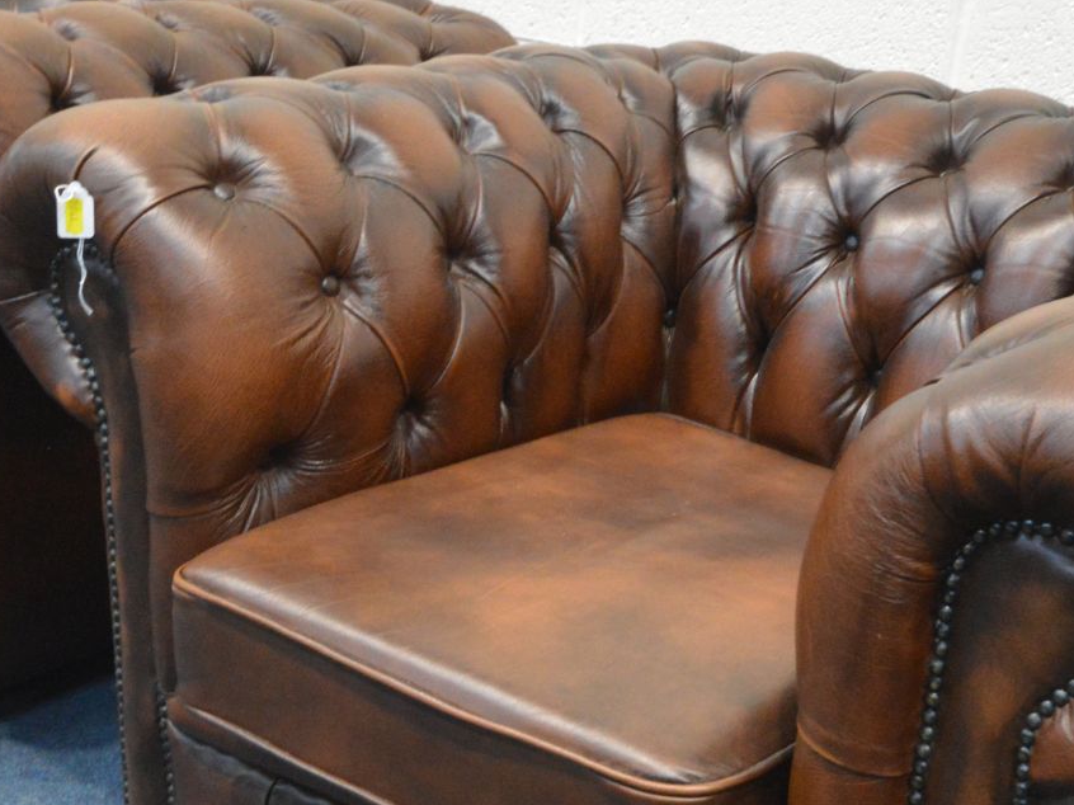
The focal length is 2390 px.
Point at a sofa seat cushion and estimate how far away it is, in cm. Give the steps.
Position in the image: (533, 659)
Opposite edges: (175, 627), (794, 687)
Span in the image = √((794 - 175)² + (687 - 627)²) = 622 px
True span ≈ 45.9 cm
Depth = focal length × true span / span in the image = 2390 × 45.9 / 622 = 176.4 cm
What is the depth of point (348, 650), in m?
1.753
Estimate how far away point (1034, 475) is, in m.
1.406
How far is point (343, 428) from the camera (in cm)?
195.1
